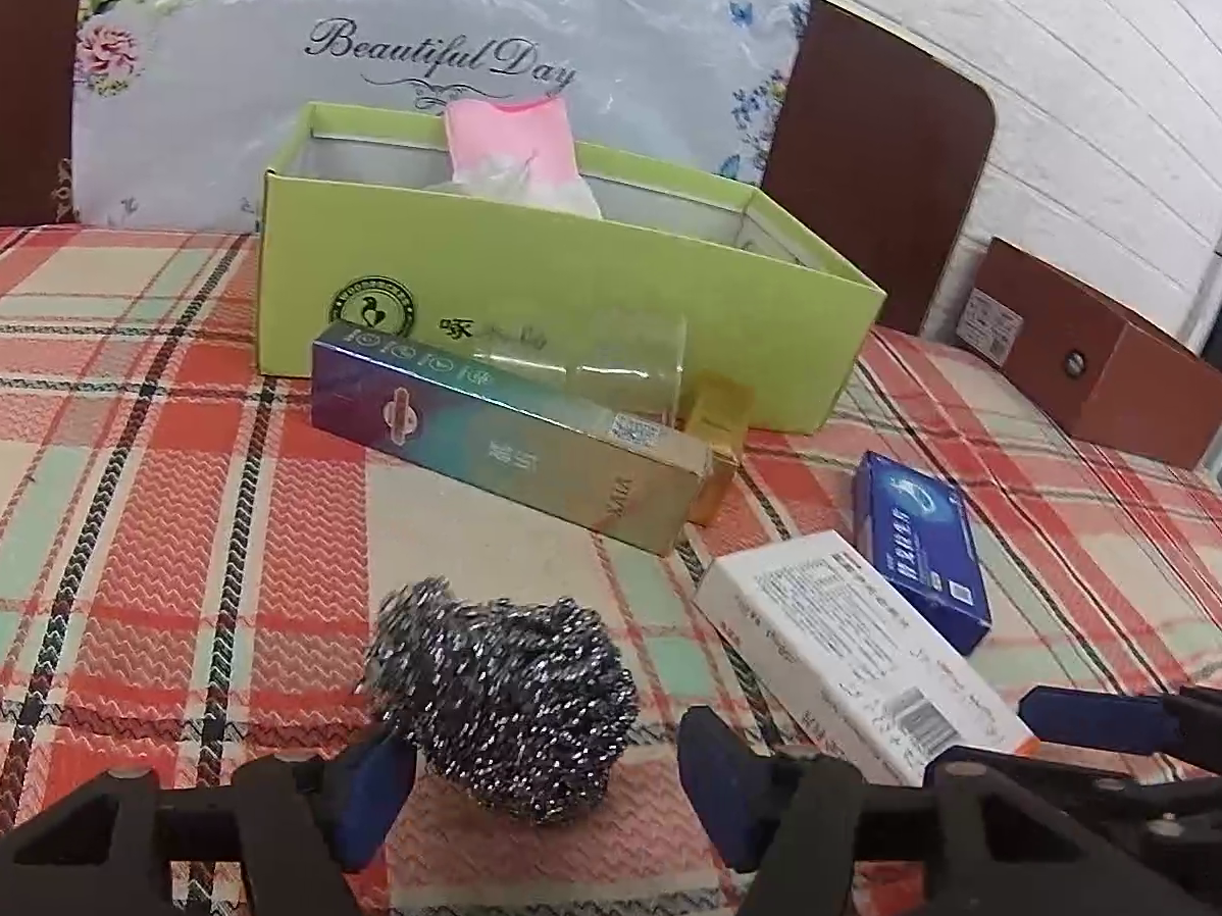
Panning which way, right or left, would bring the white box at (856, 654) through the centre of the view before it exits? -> right
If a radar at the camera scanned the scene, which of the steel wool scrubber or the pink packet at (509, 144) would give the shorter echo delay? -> the steel wool scrubber
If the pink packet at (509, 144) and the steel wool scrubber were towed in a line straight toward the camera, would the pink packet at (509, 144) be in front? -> no
